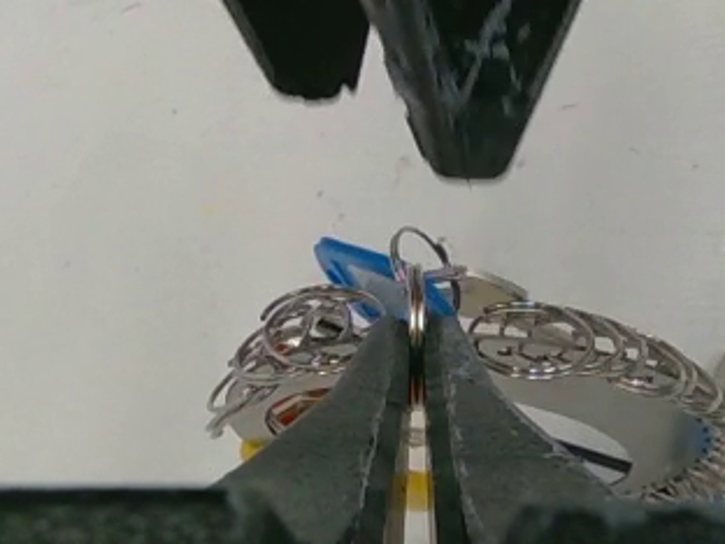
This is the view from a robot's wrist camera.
Judging by depth only, is the spot at (149, 370) nearer to the viewer than the spot at (156, 77)? (Y/N)
Y

What distance is there between the spot at (170, 24) and the spot at (91, 380)? Answer in cm.
18.9 centimeters

I'm checking: the spot at (91, 380) further than 30 centimeters from the camera? (Y/N)
Y

what depth is the spot at (170, 24) at
Answer in cm.
47.3 centimeters

Which has the larger depth value, the spot at (238, 124) or the spot at (665, 173)?
the spot at (238, 124)

Tell me the distance from the camera to the spot at (454, 226). Answer in cm.
35.6 centimeters

How far from the spot at (665, 173) is the spot at (454, 226)? Answer in cm.
8.3 centimeters

